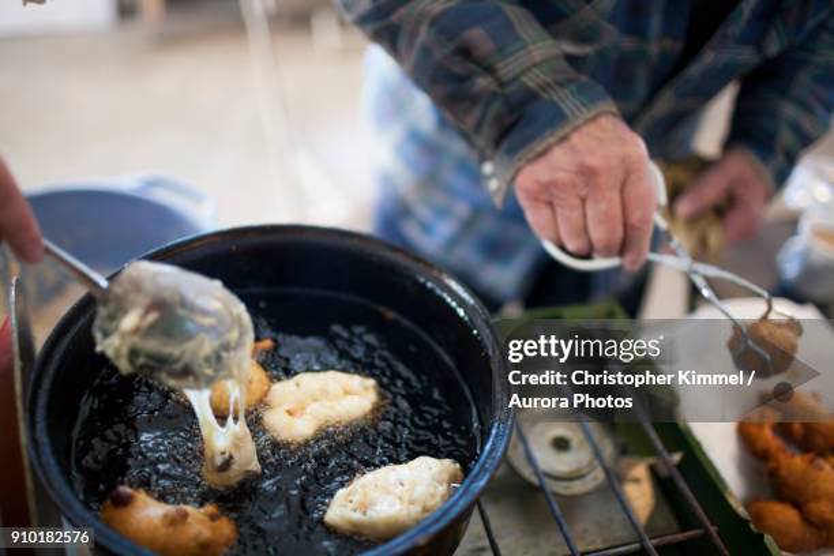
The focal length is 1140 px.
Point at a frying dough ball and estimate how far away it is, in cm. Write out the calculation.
Pixel: (393, 498)
Opposite edges: (326, 523), (461, 470)
Apparent size = √((461 - 326)² + (523 - 470)²) = 145 px
Physical size ≈ 9.1 cm
Distance from the camera = focal length · physical size / apparent size = 1140 · 9.1 / 145 = 71.5 cm
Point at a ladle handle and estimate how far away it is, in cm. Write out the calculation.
Pixel: (78, 269)
Opposite edges: (44, 241), (105, 290)
Apparent size = √((105 - 44)² + (290 - 241)²) = 78 px
Physical size ≈ 4.7 cm
Distance from the camera = focal length · physical size / apparent size = 1140 · 4.7 / 78 = 68.7 cm
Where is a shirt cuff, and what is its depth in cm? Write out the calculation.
Pixel: (545, 130)
Opposite edges: (488, 181), (598, 85)
Apparent size = √((598 - 488)² + (181 - 85)²) = 146 px
Physical size ≈ 11.0 cm
Distance from the camera = focal length · physical size / apparent size = 1140 · 11.0 / 146 = 85.9 cm
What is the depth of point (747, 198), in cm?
113.3
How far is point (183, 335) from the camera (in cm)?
66.6
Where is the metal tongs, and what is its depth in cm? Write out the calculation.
Pixel: (683, 267)
Opposite edges: (541, 243), (792, 316)
Apparent size = √((792 - 541)² + (316 - 243)²) = 261 px
Physical size ≈ 19.4 cm
Distance from the camera = focal length · physical size / apparent size = 1140 · 19.4 / 261 = 84.7 cm
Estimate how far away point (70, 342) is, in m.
0.74
